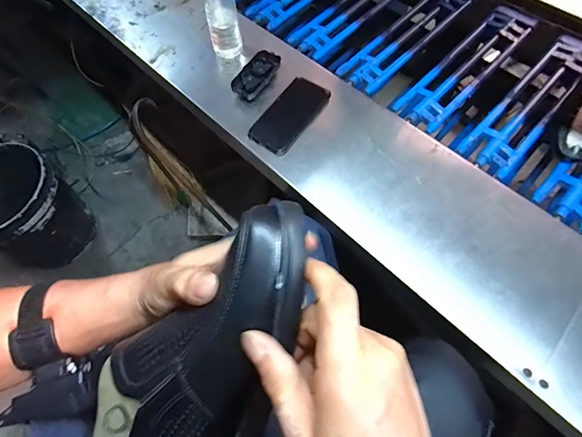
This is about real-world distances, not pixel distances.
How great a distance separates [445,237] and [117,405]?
47.4 centimetres

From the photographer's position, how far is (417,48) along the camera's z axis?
769 millimetres

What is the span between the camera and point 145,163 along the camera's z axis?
150.4 centimetres

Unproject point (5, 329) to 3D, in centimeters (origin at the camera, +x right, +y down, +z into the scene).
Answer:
(-24.0, 9.1, 30.7)

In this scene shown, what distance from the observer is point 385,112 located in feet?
2.139

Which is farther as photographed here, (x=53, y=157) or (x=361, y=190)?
(x=53, y=157)

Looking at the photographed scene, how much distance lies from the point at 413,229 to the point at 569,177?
29.9cm

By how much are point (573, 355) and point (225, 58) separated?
0.729 metres

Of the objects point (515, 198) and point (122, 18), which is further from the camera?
point (122, 18)

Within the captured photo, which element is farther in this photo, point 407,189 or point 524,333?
point 407,189

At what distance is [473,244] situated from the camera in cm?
55.7

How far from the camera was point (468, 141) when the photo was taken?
0.682 meters

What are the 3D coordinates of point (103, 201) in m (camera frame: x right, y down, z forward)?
(-0.796, -0.075, 1.508)

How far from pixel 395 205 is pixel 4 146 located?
122.3 centimetres

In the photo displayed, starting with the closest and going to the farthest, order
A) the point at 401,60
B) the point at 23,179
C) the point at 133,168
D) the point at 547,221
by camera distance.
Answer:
the point at 547,221, the point at 401,60, the point at 23,179, the point at 133,168

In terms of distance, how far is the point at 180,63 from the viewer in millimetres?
717

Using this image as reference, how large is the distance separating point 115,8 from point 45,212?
0.636 metres

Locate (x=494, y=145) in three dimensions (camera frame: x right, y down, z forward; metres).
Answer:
(0.362, -0.133, 0.656)

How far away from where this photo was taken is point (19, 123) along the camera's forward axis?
155.2 centimetres

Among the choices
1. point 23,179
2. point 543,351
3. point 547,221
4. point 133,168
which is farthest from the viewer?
point 133,168

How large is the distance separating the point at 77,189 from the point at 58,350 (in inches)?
53.65

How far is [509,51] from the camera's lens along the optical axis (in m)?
0.753

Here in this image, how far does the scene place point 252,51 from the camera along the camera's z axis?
69.1cm
